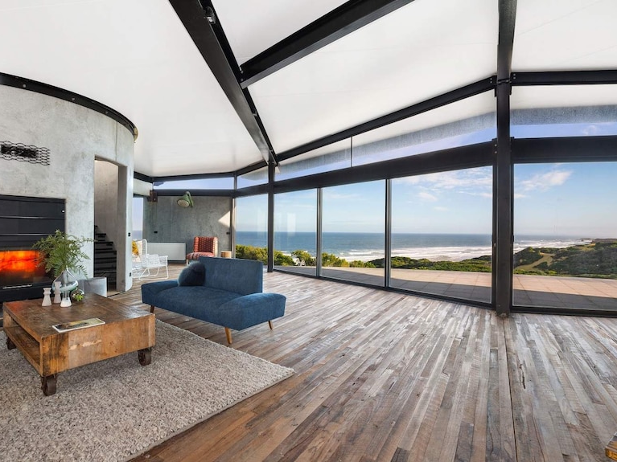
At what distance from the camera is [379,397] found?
2.17 meters

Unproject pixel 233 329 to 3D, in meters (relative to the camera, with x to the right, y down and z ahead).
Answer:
(-0.76, 0.99, 3.08)

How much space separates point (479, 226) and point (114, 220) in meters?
7.36

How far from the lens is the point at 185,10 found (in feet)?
8.14

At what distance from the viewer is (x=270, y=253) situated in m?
8.55

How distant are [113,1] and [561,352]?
5147 millimetres

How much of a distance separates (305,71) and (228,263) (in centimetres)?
264

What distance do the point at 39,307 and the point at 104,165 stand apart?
5186mm

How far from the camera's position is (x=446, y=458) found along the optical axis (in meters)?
1.61

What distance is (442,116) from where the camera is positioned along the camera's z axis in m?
5.11

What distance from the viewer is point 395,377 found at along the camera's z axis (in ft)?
8.10

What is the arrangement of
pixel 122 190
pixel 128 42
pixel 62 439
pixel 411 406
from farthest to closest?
pixel 122 190, pixel 128 42, pixel 411 406, pixel 62 439

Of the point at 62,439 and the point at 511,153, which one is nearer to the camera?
the point at 62,439

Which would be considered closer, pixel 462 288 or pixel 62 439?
pixel 62 439

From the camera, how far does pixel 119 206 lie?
549cm

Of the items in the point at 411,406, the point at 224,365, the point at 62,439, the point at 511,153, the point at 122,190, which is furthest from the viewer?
the point at 122,190

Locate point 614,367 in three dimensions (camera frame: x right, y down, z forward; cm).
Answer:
(262, 118, 274)

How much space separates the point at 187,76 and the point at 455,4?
303 centimetres

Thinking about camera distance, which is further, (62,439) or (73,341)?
(73,341)

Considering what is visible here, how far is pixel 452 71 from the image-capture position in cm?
416

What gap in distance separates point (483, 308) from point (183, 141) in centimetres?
648

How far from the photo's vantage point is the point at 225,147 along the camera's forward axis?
724 centimetres

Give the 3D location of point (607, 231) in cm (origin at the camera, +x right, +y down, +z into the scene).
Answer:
(413, 1, 440)
